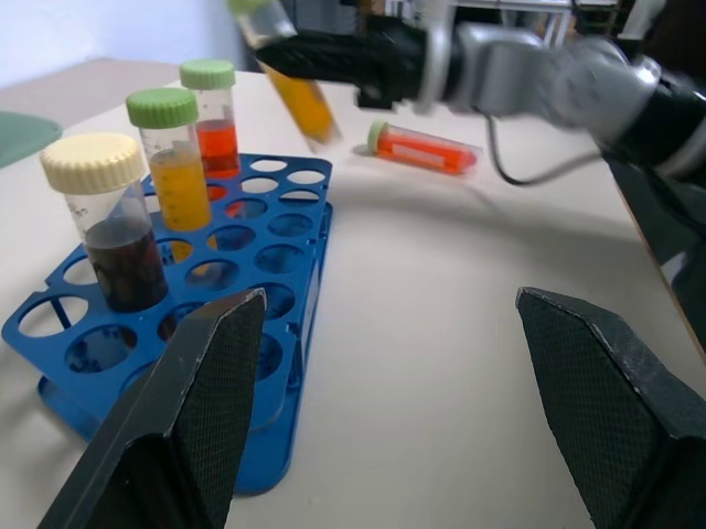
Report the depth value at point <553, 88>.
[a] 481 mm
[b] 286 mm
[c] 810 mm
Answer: b
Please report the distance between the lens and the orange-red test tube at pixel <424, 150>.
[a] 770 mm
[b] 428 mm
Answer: b
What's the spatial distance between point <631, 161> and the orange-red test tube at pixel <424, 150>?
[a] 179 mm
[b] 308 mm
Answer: a
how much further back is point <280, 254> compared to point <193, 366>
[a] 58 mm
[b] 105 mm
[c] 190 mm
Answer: c
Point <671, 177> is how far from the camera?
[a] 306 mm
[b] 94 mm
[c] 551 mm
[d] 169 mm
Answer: a
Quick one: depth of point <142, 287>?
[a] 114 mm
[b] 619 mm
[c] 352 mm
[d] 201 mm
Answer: d
